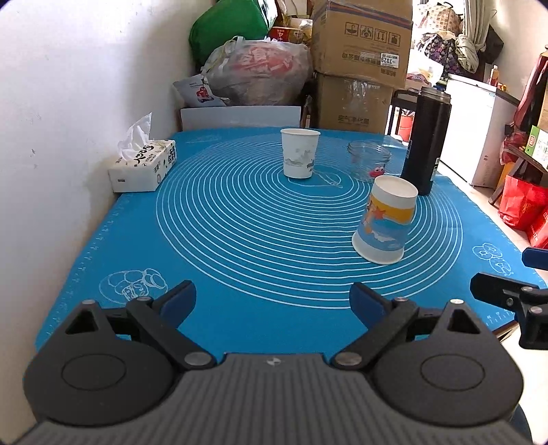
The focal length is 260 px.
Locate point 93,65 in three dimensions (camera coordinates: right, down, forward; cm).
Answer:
(-28.0, -24.5, 26.2)

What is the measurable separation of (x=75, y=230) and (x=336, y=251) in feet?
1.149

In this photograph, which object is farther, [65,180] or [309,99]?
[309,99]

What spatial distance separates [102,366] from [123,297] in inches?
8.20

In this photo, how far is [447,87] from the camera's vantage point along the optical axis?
1659mm

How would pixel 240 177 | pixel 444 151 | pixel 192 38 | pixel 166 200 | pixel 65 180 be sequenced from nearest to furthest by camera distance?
pixel 65 180 < pixel 166 200 < pixel 240 177 < pixel 192 38 < pixel 444 151

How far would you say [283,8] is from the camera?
3.277ft

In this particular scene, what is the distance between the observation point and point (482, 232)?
0.329 meters

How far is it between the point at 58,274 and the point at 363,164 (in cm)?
49.5

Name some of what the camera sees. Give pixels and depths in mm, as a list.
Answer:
- tissue box (144, 164): 365 mm

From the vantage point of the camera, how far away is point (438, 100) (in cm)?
31.9

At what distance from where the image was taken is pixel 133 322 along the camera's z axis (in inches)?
3.17

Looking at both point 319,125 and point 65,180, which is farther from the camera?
point 319,125

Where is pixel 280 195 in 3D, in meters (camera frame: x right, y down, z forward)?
(0.008, -0.045, 0.392)

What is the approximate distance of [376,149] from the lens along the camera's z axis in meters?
0.449

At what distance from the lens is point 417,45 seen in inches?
68.21

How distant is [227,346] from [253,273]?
0.288 ft

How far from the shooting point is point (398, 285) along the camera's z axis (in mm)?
247
